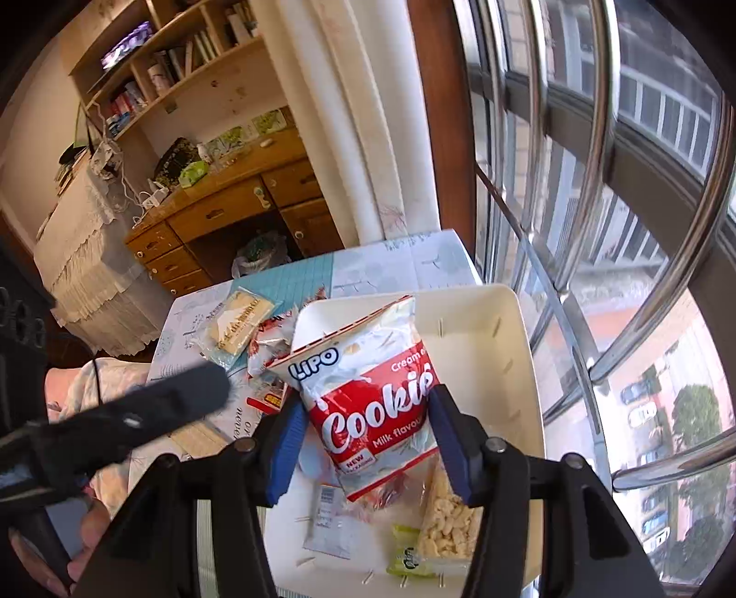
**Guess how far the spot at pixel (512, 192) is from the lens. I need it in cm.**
About 39.1 cm

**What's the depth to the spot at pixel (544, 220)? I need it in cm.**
About 30.0 cm

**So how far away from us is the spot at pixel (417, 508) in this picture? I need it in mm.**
About 220 mm

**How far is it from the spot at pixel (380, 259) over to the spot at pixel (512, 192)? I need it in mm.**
About 256 mm

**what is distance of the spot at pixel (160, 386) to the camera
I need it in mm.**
About 70 mm

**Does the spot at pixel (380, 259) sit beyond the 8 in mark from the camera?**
Yep

